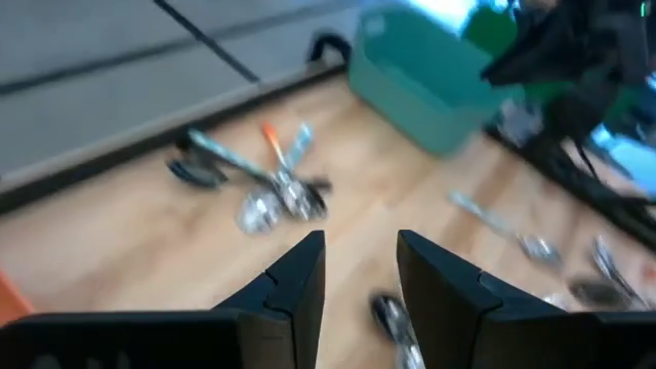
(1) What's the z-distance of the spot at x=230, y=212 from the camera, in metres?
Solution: 0.39m
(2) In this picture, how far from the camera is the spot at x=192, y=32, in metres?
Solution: 2.05m
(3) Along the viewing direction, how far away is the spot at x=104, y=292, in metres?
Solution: 0.30m
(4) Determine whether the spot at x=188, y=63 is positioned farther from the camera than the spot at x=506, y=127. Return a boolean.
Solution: true
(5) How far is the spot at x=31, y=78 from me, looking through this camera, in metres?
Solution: 1.50m
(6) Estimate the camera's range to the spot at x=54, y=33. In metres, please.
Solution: 1.72m
